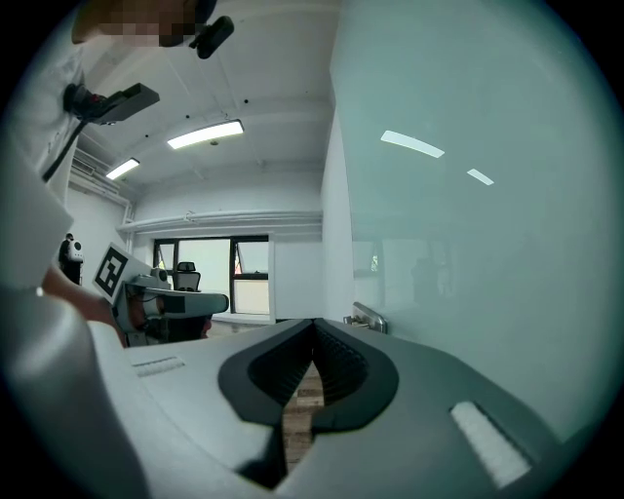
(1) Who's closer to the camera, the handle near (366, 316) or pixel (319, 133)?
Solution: handle near (366, 316)
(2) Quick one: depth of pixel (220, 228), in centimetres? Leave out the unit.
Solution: 261.4
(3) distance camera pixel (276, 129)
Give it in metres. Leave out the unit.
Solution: 1.909
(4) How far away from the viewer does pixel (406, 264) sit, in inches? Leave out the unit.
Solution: 8.2
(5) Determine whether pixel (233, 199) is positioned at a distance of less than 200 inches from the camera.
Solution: yes
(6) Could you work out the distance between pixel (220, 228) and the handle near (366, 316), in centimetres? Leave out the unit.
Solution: 304.4
